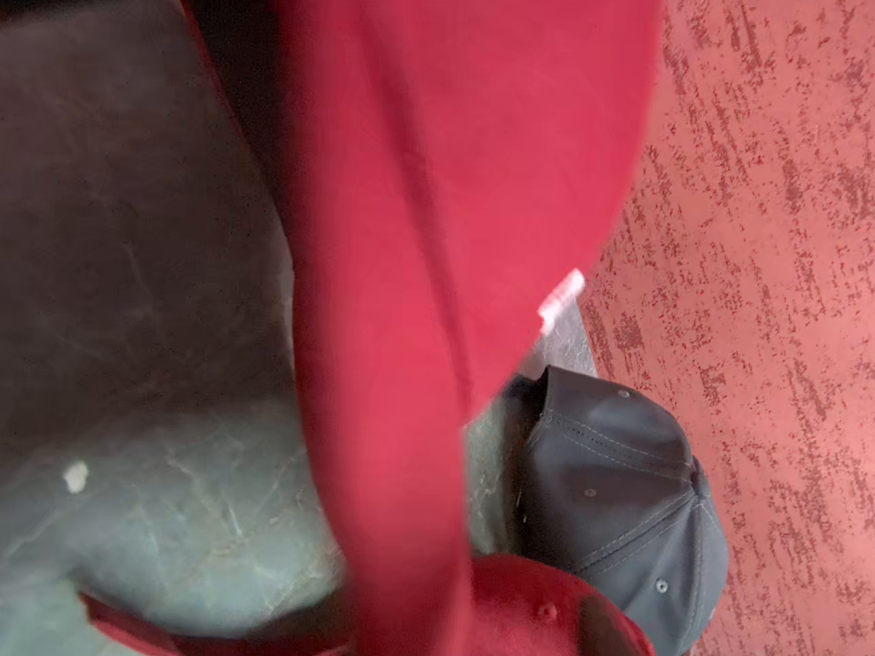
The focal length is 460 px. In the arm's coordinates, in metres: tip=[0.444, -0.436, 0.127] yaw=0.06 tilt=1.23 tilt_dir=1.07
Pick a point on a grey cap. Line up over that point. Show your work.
Grey cap: pixel (620, 494)
Going straight down, the gripper lands at: (211, 614)
Offset right in the picture ≈ 0.194 m
Offset up in the picture ≈ 0.058 m
Picture right, in the arm's axes = (cos(yaw), sin(yaw)) = (cos(0.06), sin(0.06)) = (0.998, 0.060)
Picture up, in the arm's axes = (-sin(yaw), cos(yaw)) = (-0.060, 0.998)
Move = offset right · picture right + offset up · picture up = 0.194 · (0.998, 0.060) + 0.058 · (-0.060, 0.998) = (0.190, 0.070) m
Target = tip + move = (0.444, -0.436) + (0.190, 0.070) = (0.634, -0.366) m
Distance to move = √(0.190² + 0.070²) = 0.202 m
Lined up before moving (within 0.02 m)? 0.202 ≥ 0.02, so no
